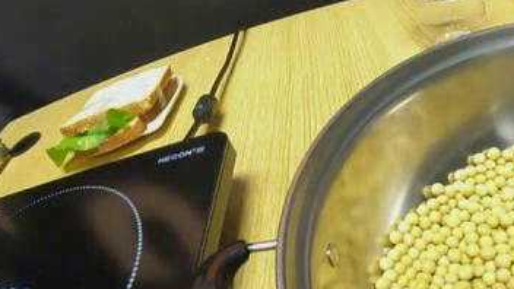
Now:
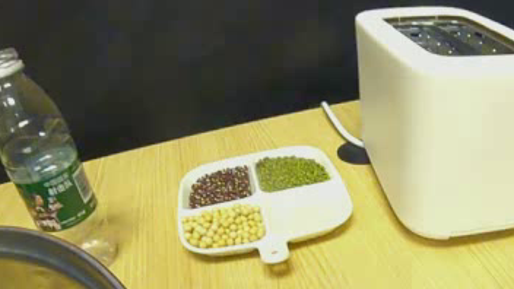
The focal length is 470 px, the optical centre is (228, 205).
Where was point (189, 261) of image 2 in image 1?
out of view
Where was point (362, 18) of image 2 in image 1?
out of view
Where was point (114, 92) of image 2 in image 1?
out of view
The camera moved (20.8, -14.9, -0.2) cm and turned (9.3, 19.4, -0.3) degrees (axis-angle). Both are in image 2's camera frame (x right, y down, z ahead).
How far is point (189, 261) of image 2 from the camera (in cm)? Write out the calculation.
Same point in image 1: out of view, so can't triangulate
Depth ≈ 40.5 cm
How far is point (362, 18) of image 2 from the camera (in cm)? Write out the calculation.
Same point in image 1: out of view, so can't triangulate
Depth ≈ 40.2 cm
